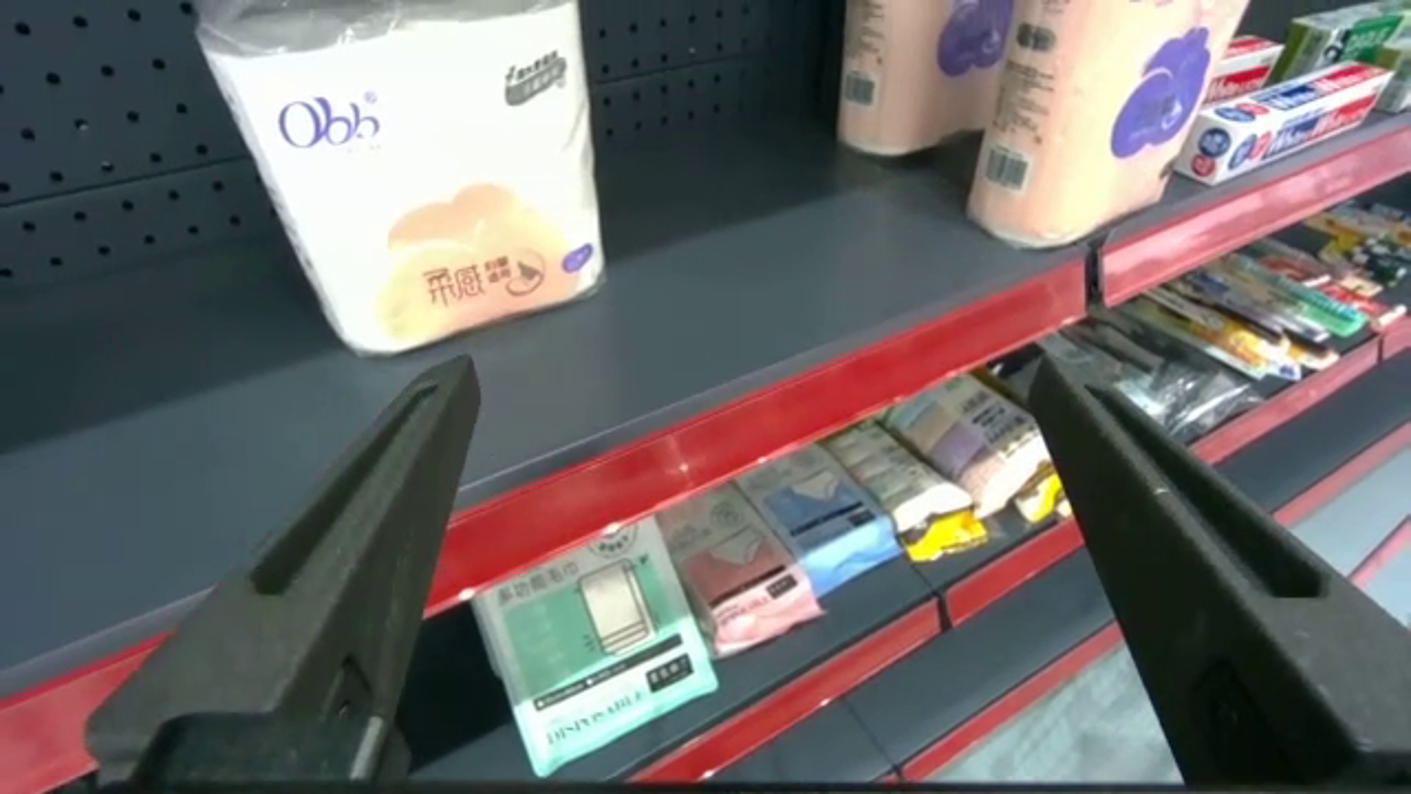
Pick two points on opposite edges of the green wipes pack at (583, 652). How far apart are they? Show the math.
True size ≈ 17.4 cm
Edge pixels: (506, 683), (688, 610)
Size in the image = √((688 − 506)² + (683 − 610)²) = 196 px
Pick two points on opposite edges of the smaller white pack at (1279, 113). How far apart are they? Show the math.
True size ≈ 5.4 cm
Edge pixels: (1270, 88), (1294, 151)
Size in the image = √((1294 − 1270)² + (151 − 88)²) = 67 px
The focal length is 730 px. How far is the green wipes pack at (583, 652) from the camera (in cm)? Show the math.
Distance = focal length × true size / size in the image = 730 × 17.4 / 196 = 64.8 cm
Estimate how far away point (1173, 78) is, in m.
0.423
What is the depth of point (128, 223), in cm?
46.7
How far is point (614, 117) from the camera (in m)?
0.580
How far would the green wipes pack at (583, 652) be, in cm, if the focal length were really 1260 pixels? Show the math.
Distance = focal length × true size / size in the image = 1260 × 17.4 / 196 = 111.9 cm
